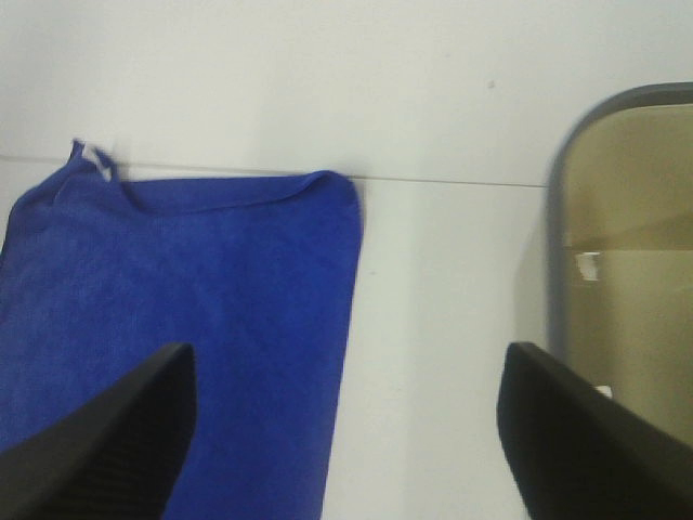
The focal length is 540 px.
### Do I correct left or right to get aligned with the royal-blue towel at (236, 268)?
left

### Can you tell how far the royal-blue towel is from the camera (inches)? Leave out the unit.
18.5

